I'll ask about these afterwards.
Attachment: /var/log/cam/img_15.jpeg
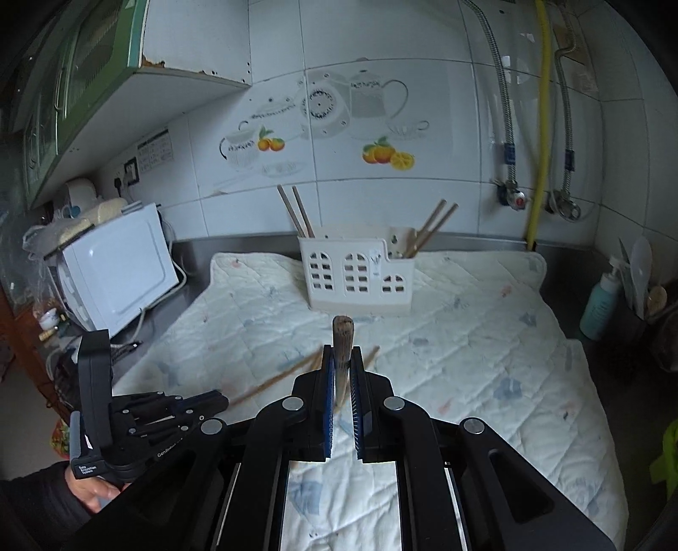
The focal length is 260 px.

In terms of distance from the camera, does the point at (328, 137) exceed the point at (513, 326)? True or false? true
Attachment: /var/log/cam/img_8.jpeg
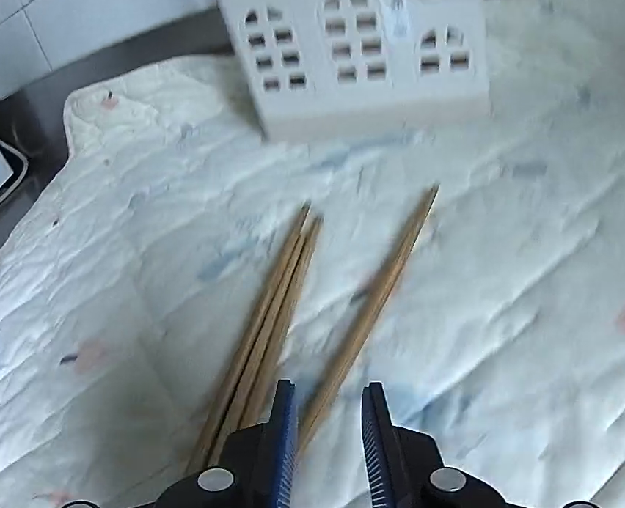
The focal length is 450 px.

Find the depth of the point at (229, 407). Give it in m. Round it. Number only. 0.19
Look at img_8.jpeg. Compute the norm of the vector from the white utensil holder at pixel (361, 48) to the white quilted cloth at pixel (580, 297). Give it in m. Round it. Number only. 0.22
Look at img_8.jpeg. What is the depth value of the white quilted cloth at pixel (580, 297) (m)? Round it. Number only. 0.19
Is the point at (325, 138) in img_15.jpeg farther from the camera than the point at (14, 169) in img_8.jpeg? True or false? false
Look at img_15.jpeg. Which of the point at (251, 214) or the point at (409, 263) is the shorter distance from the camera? point at (409, 263)
